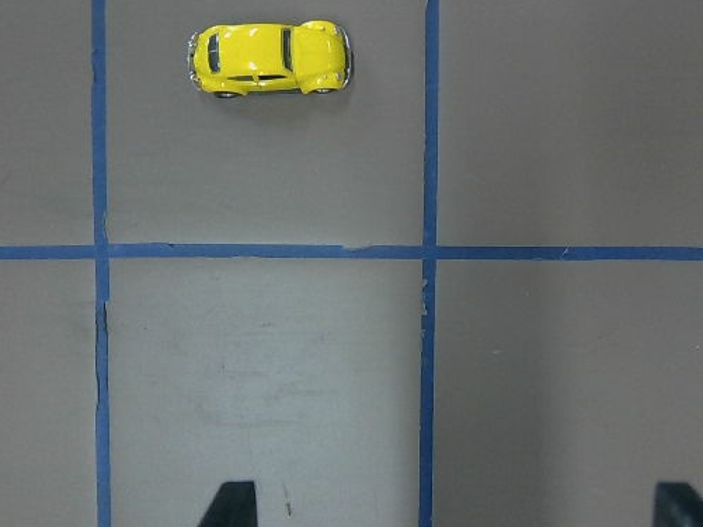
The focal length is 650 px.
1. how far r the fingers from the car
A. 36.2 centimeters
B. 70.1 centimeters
A
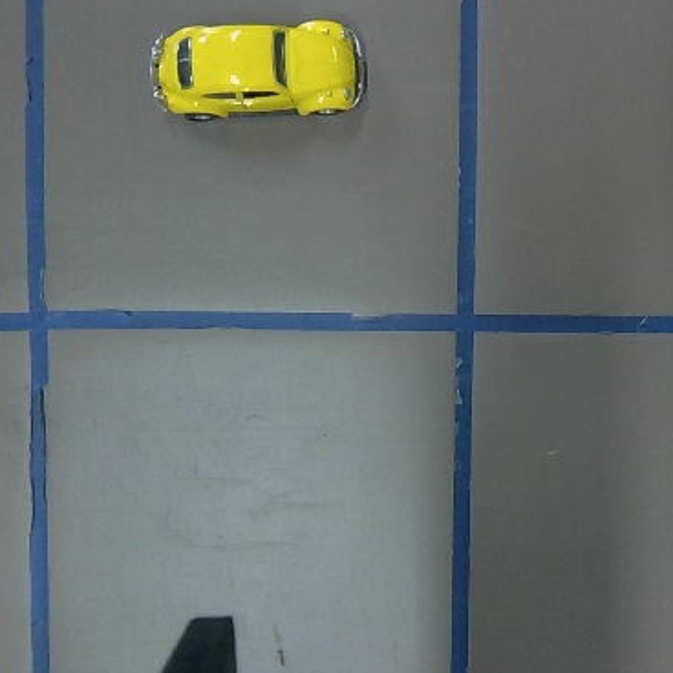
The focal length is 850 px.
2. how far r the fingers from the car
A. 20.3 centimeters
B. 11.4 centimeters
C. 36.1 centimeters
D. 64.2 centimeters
C
